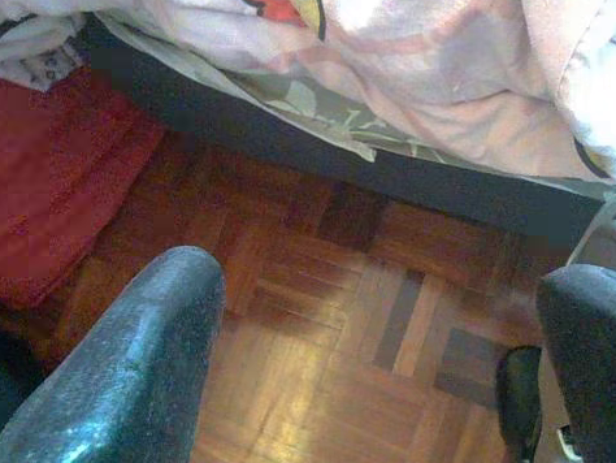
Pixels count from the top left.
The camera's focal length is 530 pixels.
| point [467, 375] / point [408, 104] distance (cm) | 39.8 |
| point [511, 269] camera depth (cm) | 62.0 |
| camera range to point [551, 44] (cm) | 19.7 |
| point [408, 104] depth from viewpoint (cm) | 31.6 |
